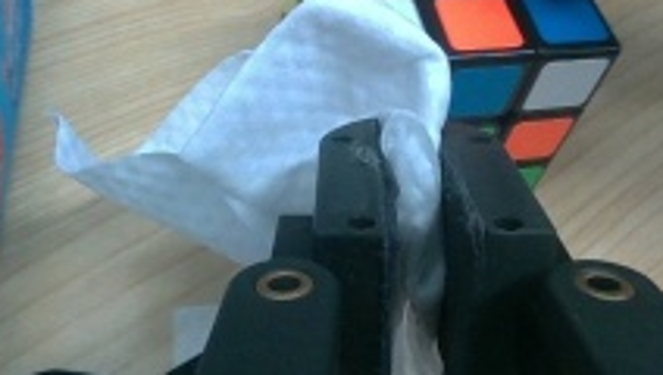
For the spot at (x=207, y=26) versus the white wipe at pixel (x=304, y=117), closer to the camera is the white wipe at pixel (x=304, y=117).
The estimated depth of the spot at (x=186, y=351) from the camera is 14.3 cm.
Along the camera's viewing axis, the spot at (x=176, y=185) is 10.0 cm out.
